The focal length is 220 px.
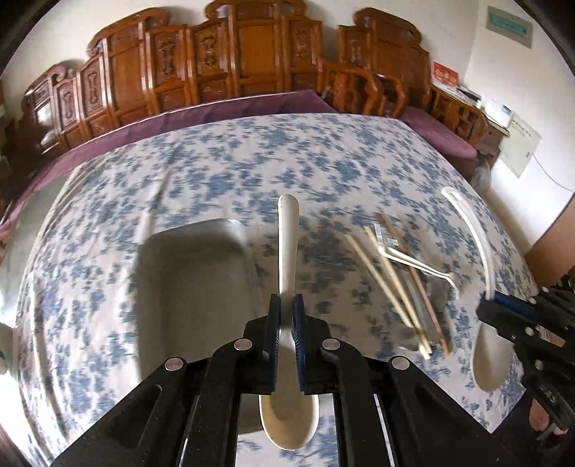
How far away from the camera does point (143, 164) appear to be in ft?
1.31

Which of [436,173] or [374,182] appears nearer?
[374,182]

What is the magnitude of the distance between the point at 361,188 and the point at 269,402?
1.125 ft

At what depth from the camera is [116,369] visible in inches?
6.41

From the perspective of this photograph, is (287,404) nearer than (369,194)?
Yes

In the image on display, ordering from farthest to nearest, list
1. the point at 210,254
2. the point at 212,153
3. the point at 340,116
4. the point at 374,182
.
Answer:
1. the point at 340,116
2. the point at 212,153
3. the point at 374,182
4. the point at 210,254

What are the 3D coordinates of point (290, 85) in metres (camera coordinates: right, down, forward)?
(0.016, -0.798, 1.011)

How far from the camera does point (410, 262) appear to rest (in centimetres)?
24.6

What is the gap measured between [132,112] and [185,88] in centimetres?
32.1

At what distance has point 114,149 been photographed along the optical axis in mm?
455

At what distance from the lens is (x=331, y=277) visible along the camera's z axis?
256mm

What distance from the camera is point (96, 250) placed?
0.26 metres

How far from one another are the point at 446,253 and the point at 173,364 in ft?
1.21

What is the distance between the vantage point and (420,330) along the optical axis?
8.25 inches

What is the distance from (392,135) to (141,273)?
0.63 m

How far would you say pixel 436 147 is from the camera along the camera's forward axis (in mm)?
781

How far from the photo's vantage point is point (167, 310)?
21.3cm

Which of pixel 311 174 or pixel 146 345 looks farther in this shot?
pixel 311 174

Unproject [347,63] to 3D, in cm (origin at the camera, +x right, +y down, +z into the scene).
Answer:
(33.2, -96.2, 95.3)

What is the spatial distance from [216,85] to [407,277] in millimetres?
1175

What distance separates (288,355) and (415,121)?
1.17m

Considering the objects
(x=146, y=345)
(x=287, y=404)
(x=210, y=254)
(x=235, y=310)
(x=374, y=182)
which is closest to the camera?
(x=287, y=404)

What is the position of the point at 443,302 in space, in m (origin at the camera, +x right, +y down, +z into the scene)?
(0.207, 0.088, 0.232)
